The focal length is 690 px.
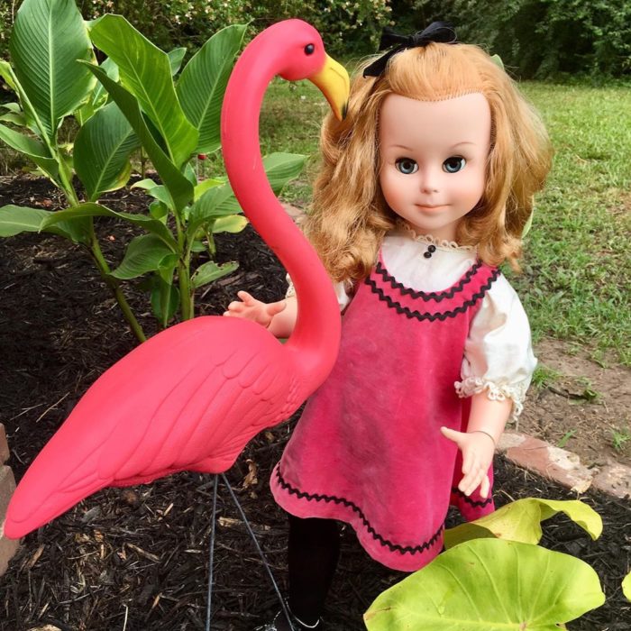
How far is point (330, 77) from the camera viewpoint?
0.91 meters

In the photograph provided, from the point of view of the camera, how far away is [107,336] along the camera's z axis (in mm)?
2033

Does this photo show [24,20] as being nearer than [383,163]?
No

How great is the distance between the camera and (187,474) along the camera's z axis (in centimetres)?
170

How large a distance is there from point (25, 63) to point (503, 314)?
1249 millimetres

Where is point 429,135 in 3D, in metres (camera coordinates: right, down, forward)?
(0.15, -0.24, 0.93)

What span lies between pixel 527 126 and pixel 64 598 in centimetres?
127

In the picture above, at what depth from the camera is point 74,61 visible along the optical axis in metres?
1.62

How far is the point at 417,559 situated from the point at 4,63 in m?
1.58

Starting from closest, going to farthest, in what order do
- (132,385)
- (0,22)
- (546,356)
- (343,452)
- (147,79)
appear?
(132,385), (343,452), (147,79), (546,356), (0,22)

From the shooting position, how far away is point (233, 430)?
0.94 metres

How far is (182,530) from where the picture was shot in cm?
156

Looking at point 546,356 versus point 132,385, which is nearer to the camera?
point 132,385

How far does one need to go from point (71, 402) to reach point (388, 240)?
110 centimetres

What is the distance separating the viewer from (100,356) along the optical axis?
6.41ft

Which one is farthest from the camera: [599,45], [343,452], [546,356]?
[599,45]

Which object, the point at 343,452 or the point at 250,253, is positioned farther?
the point at 250,253

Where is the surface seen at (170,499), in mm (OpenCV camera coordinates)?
(-343, 436, 1627)

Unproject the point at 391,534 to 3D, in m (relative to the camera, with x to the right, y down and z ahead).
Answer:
(0.12, 0.35, 1.12)

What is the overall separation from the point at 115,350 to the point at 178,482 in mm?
501

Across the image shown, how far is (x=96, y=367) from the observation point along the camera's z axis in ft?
6.28

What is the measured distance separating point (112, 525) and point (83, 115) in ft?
3.49

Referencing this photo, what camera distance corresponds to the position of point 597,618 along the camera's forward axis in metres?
1.38
